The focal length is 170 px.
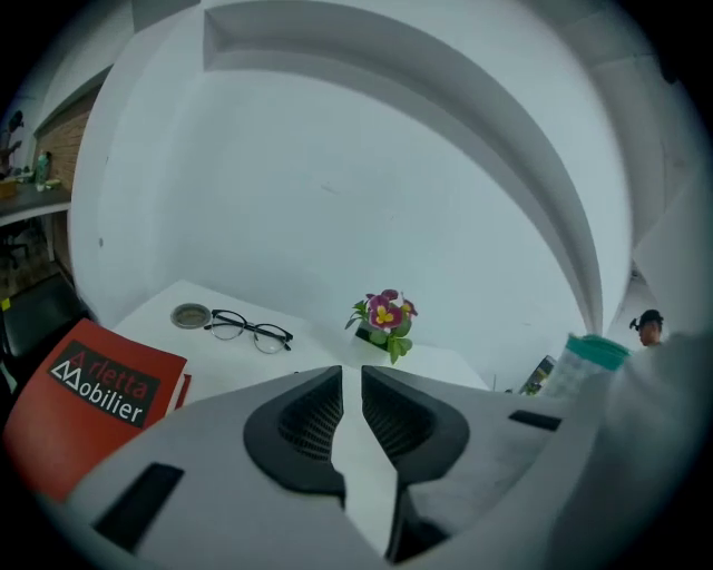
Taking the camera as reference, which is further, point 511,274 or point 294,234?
point 511,274

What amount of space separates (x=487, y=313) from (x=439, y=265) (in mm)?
332

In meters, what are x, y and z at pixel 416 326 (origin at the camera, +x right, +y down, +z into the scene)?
(0.204, 0.140, 0.536)

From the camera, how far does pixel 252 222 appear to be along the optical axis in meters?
0.380

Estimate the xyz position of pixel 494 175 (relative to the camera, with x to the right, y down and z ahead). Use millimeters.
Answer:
(443, -351, 389)

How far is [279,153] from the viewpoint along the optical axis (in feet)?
1.089

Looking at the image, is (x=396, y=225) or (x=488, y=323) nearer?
(x=396, y=225)

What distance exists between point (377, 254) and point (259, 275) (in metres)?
0.328

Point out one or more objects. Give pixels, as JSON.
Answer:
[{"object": "pouch", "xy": [582, 366]}]

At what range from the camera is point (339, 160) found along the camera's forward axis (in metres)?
0.355

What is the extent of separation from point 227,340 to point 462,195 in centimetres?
64.4

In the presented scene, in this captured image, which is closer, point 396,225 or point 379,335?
point 379,335

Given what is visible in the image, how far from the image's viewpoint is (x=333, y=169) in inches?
14.24

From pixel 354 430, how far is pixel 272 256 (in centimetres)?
41.6

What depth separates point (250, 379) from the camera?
0.182 metres

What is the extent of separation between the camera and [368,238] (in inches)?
16.80

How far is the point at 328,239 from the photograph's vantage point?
0.418 meters

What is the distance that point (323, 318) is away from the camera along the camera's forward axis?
48.7 cm
